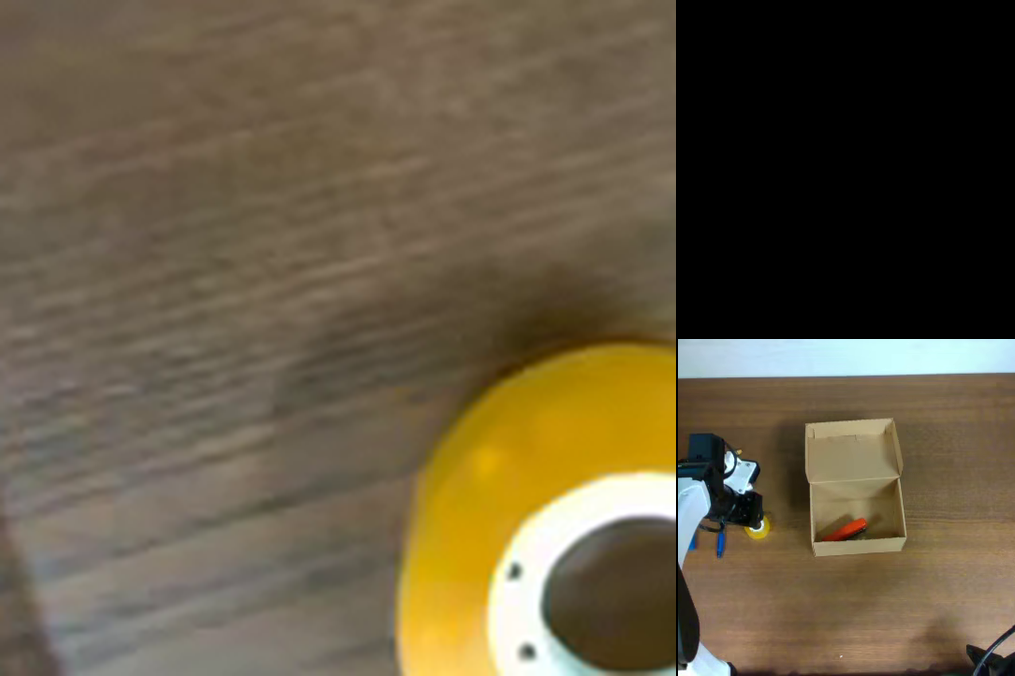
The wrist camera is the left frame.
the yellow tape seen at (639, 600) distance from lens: 6 in
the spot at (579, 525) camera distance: 5 in
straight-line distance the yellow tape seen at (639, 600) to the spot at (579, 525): 1 in
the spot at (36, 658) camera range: 6 in
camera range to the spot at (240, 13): 6 in
